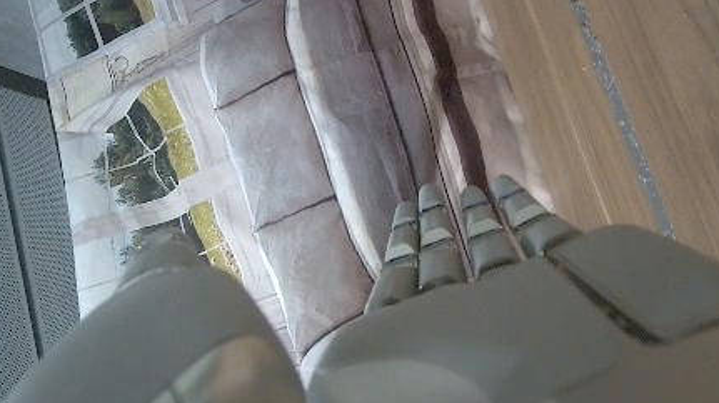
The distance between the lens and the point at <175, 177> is 66.2cm.
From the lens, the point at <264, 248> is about 59.5cm away.
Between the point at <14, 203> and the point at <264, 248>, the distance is 120.6cm.
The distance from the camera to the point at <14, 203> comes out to 133.0cm.
